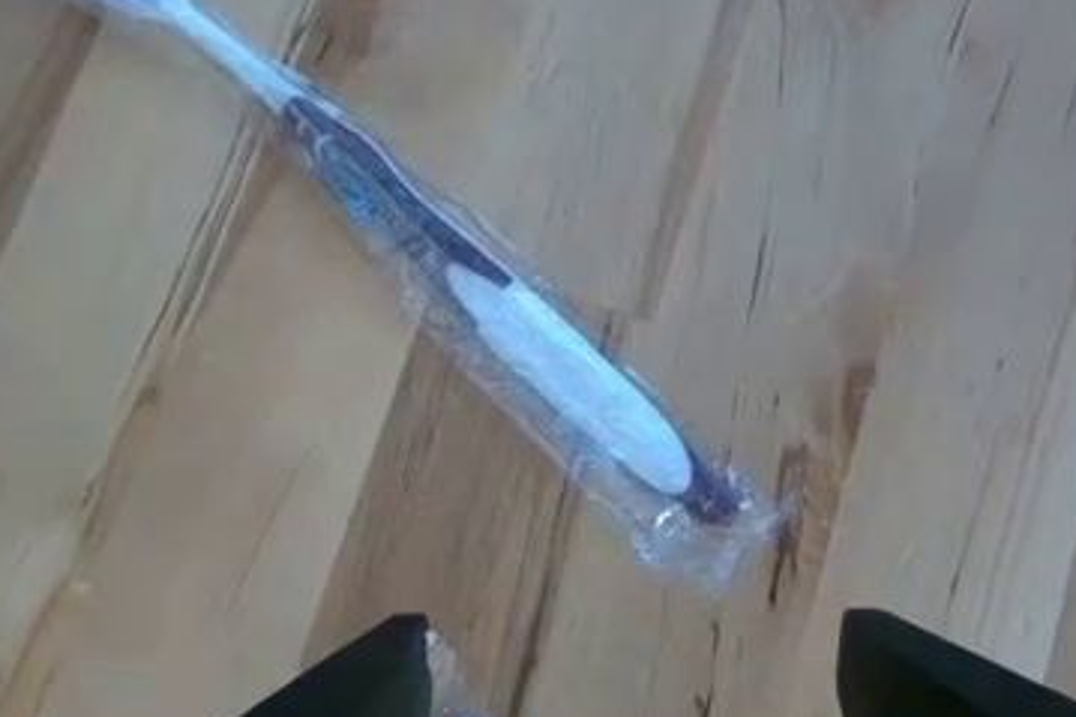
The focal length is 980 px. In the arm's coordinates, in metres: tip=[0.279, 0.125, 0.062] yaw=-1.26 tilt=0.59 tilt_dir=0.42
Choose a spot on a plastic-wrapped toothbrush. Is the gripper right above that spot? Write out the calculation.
Plastic-wrapped toothbrush: pixel (696, 520)
Spot straight below the gripper: (649, 666)
Gap right in the image ≈ 0.010 m
Gap up in the image ≈ 0.026 m
Image right, in the arm's axes = (cos(yaw), sin(yaw)) = (cos(-1.26), sin(-1.26)) = (0.306, -0.952)
Image up, in the arm's axes = (-sin(yaw), cos(yaw)) = (0.952, 0.306)
Move = gap right · image right + gap up · image up = 0.010 · (0.306, -0.952) + 0.026 · (0.952, 0.306) = (0.028, -0.002) m
Goal = tip + move = (0.279, 0.125) + (0.028, -0.002) = (0.307, 0.123) m
Length of the move = √(0.028² + (-0.002)²) = 0.028 m
Lined up (within 0.02 m)? 0.028 ≥ 0.02, so no
